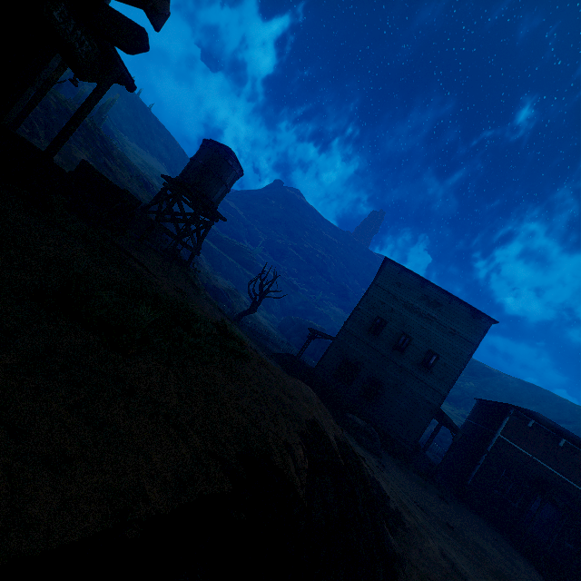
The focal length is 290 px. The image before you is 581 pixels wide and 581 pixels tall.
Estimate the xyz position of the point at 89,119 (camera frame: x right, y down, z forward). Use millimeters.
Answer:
(-17618, -14993, 25453)

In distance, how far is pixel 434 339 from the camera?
1994cm

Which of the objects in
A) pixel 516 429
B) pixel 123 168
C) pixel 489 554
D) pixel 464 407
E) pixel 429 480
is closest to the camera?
pixel 489 554

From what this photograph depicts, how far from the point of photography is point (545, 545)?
687 inches

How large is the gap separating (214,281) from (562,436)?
110 feet

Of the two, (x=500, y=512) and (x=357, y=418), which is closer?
(x=357, y=418)

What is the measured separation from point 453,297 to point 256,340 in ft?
53.2

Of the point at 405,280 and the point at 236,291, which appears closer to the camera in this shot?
the point at 405,280

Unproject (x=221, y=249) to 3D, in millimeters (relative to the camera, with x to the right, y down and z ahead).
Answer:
(-15513, -9349, 65750)

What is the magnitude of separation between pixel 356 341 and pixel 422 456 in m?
8.42

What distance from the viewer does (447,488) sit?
19.5m

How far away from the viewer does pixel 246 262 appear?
2756 inches

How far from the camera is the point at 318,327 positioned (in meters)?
52.2

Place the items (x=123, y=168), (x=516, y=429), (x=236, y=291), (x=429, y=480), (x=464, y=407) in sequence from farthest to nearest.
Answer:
(x=464, y=407) > (x=236, y=291) > (x=123, y=168) > (x=516, y=429) > (x=429, y=480)

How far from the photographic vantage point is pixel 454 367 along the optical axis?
19.4 metres

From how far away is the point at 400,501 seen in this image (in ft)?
32.9

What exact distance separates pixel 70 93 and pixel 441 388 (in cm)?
6127

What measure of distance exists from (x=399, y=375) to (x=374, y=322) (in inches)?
154

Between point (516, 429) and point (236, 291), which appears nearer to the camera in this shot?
point (516, 429)

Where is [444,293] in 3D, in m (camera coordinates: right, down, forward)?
(10.81, 0.22, 20.41)

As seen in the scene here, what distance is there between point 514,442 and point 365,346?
444 inches

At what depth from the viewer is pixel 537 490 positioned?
59.4 ft

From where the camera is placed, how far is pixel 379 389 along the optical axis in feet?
64.9
